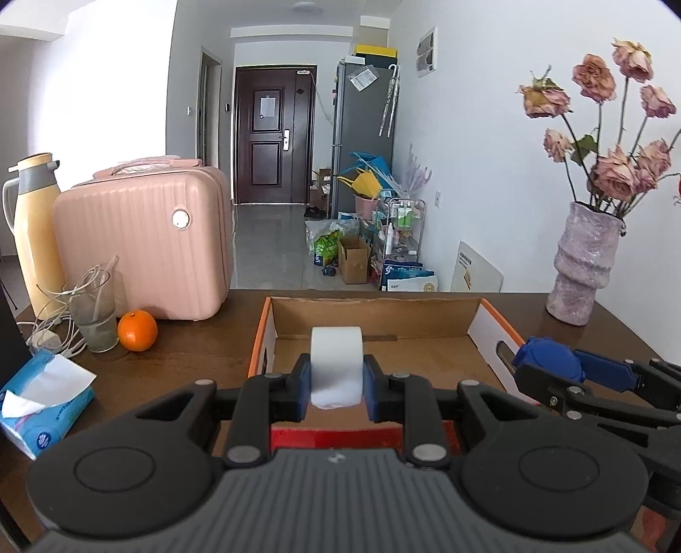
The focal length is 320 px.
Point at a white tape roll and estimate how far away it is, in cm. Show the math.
Position in the image: (336, 354)
Endpoints: (336, 327), (336, 407)
Apparent size = 407 - 327 = 80 px
True size: about 3.8 cm
Depth = focal length * true size / apparent size = 320 * 3.8 / 80 = 15.2 cm
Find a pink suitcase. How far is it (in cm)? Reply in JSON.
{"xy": [164, 219], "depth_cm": 38.7}
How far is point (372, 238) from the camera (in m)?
2.389
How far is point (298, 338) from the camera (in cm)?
46.2
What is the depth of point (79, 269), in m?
0.392
